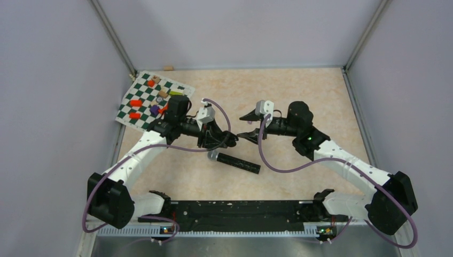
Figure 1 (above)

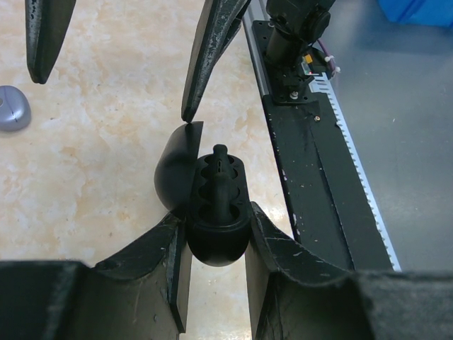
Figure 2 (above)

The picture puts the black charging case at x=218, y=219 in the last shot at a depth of 105 mm.
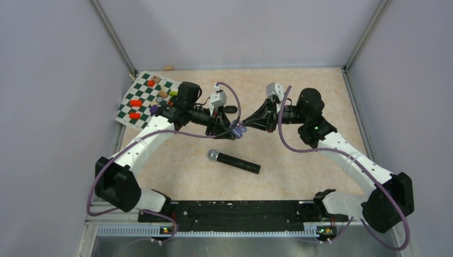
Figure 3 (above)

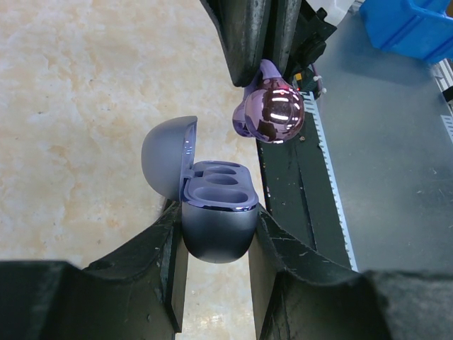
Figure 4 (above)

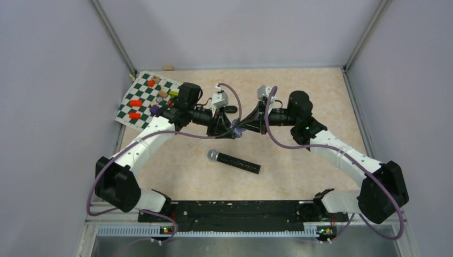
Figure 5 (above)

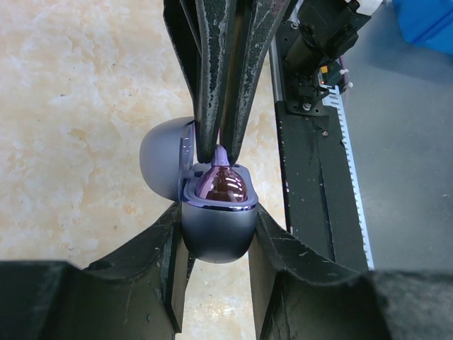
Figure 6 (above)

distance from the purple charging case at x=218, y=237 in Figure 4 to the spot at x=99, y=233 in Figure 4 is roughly 291 mm
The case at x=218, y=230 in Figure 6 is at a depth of 100 mm.
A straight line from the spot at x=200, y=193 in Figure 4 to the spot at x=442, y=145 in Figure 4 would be 718 mm long.
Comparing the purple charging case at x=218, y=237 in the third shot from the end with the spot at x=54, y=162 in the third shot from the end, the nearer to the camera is the purple charging case at x=218, y=237 in the third shot from the end.
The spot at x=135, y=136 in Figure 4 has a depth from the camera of 414 mm.
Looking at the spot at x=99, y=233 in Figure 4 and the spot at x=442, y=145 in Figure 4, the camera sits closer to the spot at x=99, y=233 in Figure 4.
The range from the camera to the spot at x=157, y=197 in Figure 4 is 390 mm.
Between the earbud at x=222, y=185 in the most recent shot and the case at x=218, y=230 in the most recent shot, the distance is 15 mm.
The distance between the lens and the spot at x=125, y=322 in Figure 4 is 58 mm.
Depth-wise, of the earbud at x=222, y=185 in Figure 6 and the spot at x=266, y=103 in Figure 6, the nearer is the earbud at x=222, y=185 in Figure 6.
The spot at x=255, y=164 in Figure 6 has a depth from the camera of 441 mm.
